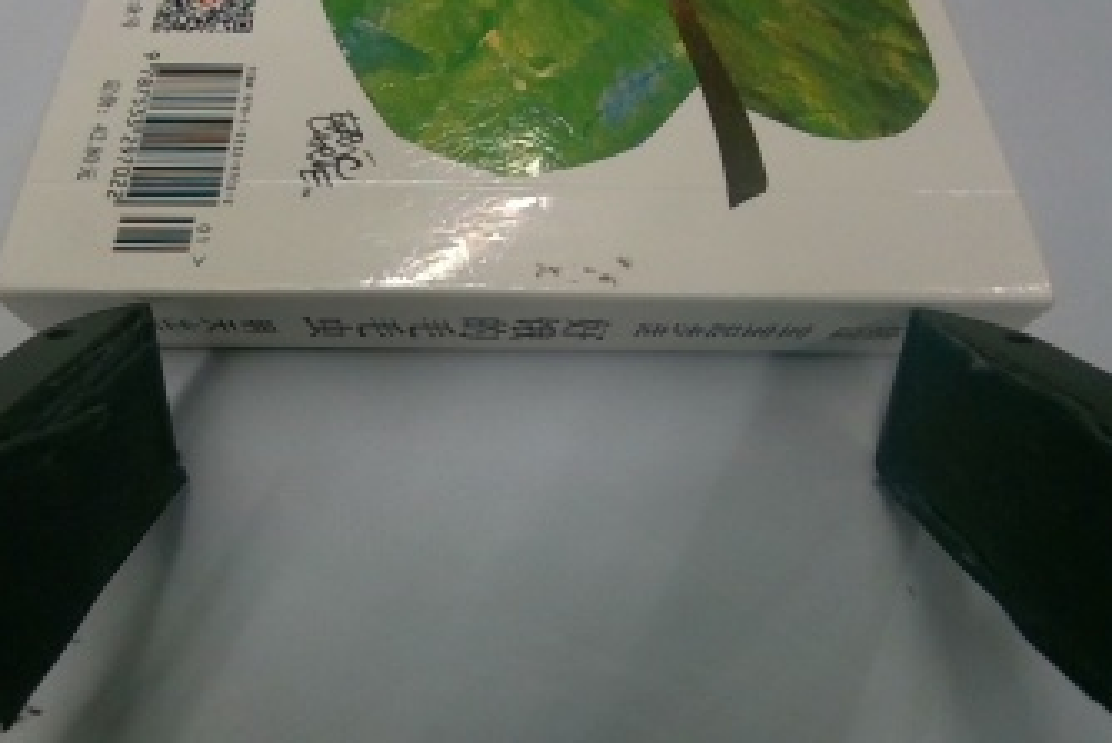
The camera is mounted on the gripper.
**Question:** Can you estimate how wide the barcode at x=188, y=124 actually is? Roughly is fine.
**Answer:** Something like 1 centimeter.

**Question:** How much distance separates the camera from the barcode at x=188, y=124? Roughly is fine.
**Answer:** That's 9 centimeters.

